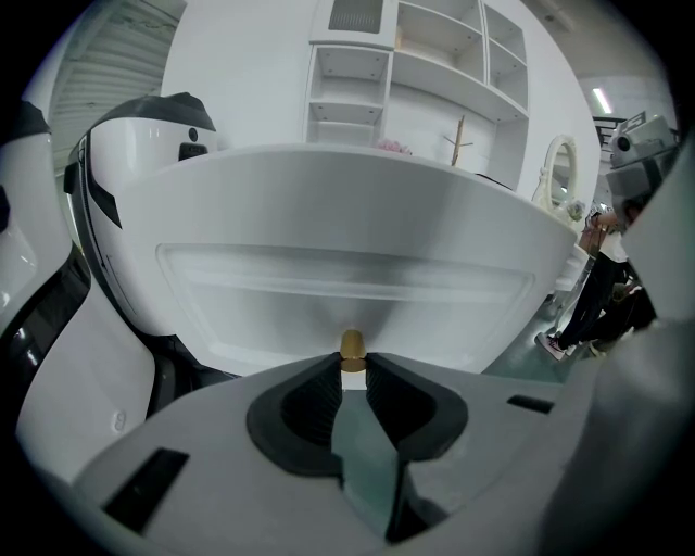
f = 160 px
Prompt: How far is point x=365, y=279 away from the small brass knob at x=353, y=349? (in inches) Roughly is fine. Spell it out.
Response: Two inches.

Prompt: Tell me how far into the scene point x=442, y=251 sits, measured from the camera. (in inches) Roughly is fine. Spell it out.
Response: Four inches.

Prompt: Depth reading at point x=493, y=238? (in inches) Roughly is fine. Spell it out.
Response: Four inches.

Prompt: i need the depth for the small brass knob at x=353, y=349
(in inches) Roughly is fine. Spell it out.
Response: Four inches.

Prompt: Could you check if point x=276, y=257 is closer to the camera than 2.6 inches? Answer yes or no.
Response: No.

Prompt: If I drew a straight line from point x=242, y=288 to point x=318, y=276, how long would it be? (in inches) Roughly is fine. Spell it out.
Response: Two inches.

